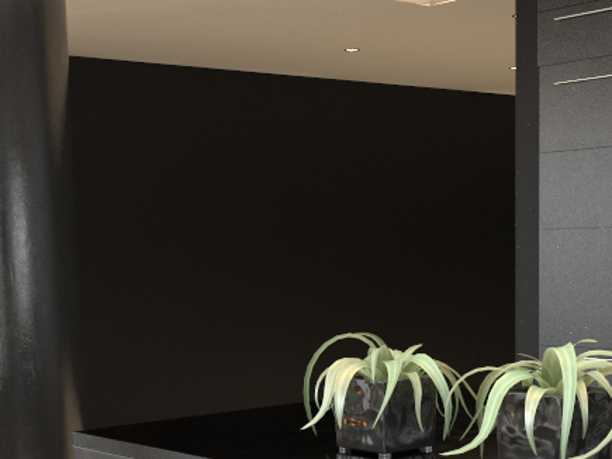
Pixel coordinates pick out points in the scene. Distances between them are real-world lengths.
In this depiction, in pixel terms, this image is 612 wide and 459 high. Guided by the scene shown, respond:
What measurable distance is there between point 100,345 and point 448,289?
3.39 meters

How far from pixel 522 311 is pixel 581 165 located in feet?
2.43

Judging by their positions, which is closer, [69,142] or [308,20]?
[69,142]

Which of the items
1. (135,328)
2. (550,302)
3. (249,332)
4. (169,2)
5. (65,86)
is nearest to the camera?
(65,86)

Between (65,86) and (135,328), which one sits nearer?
(65,86)

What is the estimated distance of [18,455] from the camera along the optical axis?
148 inches

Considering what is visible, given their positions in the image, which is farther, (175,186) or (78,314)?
(175,186)

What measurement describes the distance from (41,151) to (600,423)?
89.9 inches

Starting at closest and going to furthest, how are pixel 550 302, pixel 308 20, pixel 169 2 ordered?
pixel 550 302
pixel 169 2
pixel 308 20

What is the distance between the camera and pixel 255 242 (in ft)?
30.3

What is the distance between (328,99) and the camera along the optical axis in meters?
9.72

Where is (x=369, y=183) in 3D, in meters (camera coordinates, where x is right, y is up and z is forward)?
(0.50, 0.35, 9.98)

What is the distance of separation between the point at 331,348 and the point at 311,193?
1201mm

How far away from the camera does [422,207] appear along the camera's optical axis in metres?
10.4

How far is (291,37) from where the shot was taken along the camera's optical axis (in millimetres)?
7842

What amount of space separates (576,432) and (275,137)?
24.2 ft

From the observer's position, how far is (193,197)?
29.2 feet

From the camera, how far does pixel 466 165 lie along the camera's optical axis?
35.1 feet

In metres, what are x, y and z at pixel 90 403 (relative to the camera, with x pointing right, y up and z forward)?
(-1.45, -1.16, 8.30)

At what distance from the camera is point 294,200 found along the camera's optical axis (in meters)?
9.49

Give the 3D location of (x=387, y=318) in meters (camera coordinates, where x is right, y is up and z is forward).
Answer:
(0.66, -0.72, 10.08)

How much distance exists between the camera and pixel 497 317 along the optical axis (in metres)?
10.9

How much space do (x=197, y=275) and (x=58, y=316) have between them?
495cm
